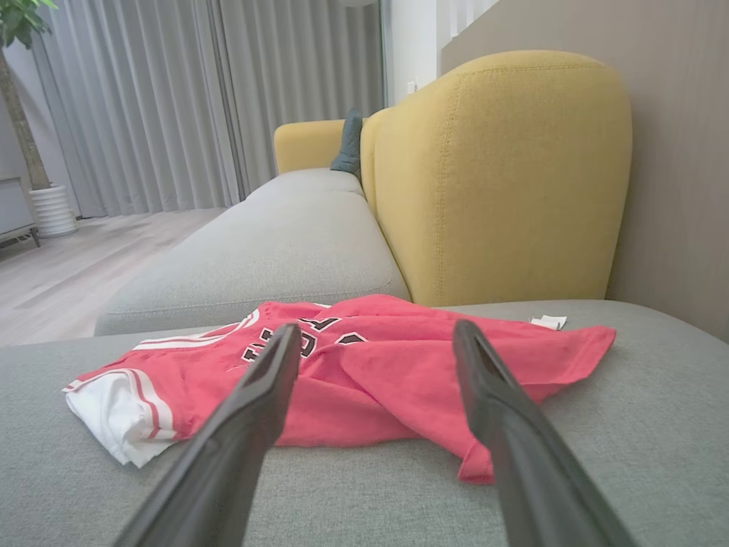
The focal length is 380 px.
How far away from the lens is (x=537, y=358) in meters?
0.297

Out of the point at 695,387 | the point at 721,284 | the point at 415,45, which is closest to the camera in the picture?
the point at 695,387

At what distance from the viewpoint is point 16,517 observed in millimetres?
212

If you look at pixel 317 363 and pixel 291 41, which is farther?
pixel 291 41

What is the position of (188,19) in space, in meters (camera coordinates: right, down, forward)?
(-1.476, -2.132, 3.290)

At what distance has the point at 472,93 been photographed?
0.518 m

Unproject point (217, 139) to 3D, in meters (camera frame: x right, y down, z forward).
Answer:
(-1.352, -1.225, 3.582)

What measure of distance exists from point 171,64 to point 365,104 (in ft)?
5.632

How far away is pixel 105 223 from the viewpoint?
3.358m

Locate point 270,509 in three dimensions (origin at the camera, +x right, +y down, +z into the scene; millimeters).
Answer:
(-55, 137, 208)

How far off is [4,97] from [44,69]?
0.705m

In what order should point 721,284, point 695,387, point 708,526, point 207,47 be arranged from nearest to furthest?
1. point 708,526
2. point 695,387
3. point 721,284
4. point 207,47

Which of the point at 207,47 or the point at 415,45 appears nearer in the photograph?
the point at 415,45

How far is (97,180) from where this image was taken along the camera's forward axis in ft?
11.880

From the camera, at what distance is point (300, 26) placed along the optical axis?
11.071 feet

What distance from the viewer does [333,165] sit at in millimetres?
2469

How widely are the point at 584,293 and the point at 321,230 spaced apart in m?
0.597

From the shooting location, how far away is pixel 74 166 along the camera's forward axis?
3.556 m

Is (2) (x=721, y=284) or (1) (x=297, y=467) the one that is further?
(2) (x=721, y=284)

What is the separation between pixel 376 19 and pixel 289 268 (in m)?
3.468

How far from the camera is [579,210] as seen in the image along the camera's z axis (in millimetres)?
547

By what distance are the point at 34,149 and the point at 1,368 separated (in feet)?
11.401

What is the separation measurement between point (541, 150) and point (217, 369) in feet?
1.598
